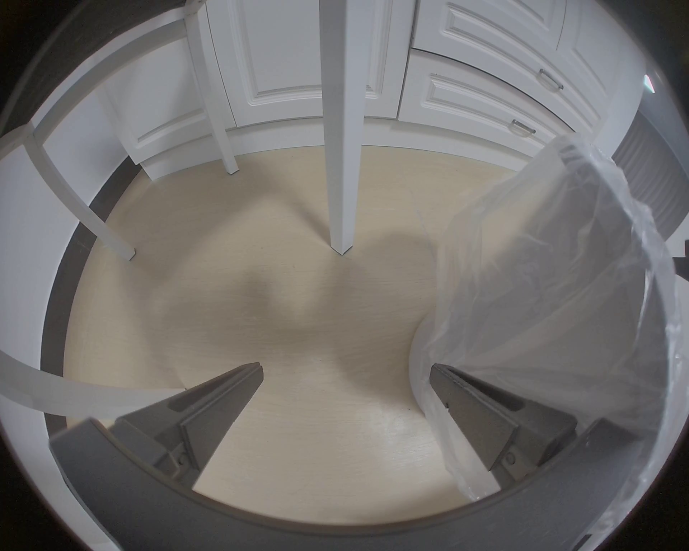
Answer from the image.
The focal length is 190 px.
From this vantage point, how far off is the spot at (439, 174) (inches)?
About 15.9 inches.

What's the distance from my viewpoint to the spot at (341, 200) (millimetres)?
Looks like 190 millimetres.

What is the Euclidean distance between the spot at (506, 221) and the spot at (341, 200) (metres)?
The distance is about 0.427 metres.

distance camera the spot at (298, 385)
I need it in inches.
Close to 8.1 inches.

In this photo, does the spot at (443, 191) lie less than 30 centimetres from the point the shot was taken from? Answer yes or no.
No.

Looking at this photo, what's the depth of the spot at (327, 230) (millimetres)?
The depth is 309 millimetres.

